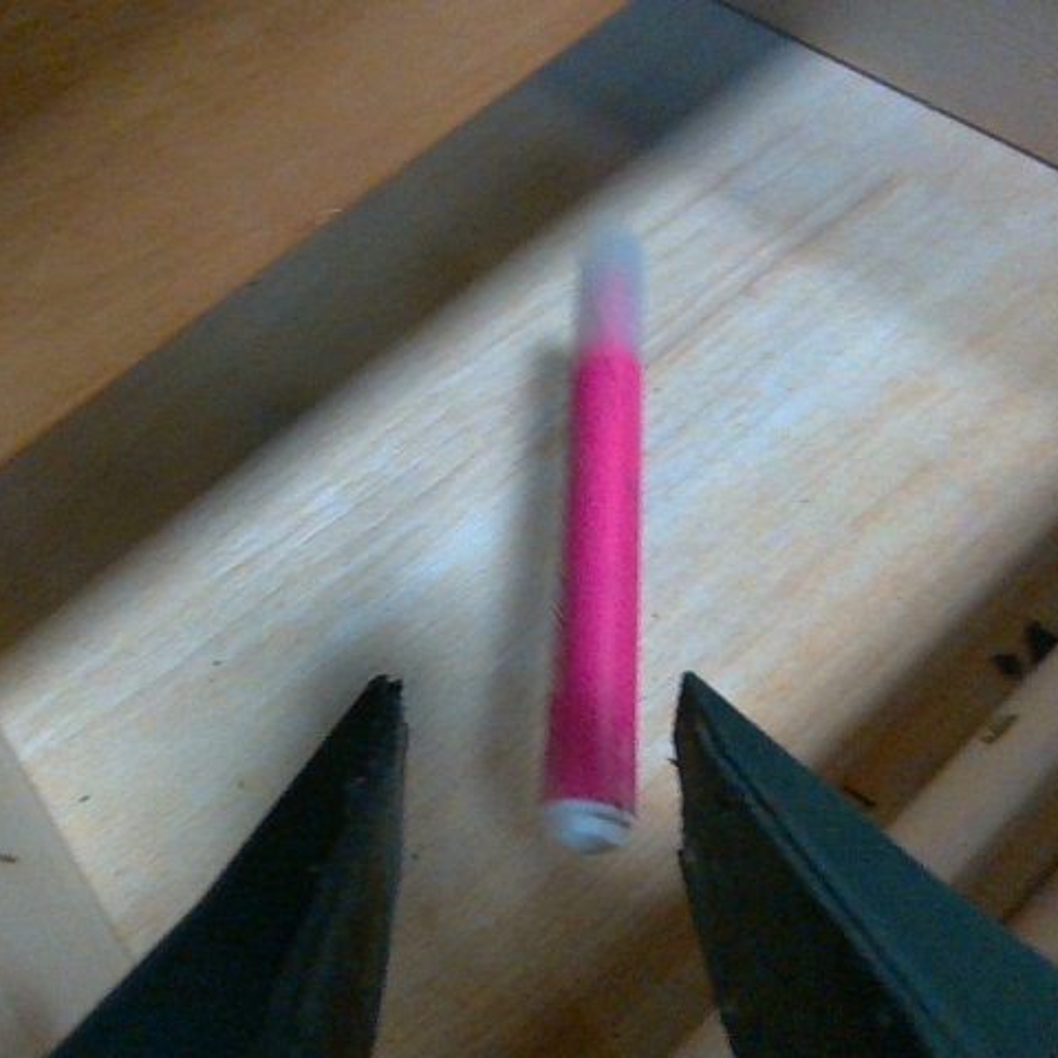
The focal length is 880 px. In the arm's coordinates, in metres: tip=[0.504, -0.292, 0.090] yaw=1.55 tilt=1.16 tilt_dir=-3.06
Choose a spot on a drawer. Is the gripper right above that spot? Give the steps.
Drawer: at (38, 721)
Spot straight below the gripper: (586, 939)
Error right in the picture ≈ -0.141 m
Error up in the picture ≈ 0.055 m
Picture right, in the arm's axes = (cos(yaw), sin(yaw)) = (cos(1.55), sin(1.55)) = (0.021, 1.000)
Picture up, in the arm's axes = (-sin(yaw), cos(yaw)) = (-1.000, 0.021)
Move = error right × picture right + error up × picture up = -0.141 × (0.021, 1.000) + 0.055 × (-1.000, 0.021) = (-0.058, -0.140) m
Goal = tip + move = (0.504, -0.292) + (-0.058, -0.140) = (0.446, -0.432) m
Length of the move = √((-0.058)² + (-0.140)²) = 0.152 m
Lined up (within 0.02 m)? 0.152 ≥ 0.02, so no
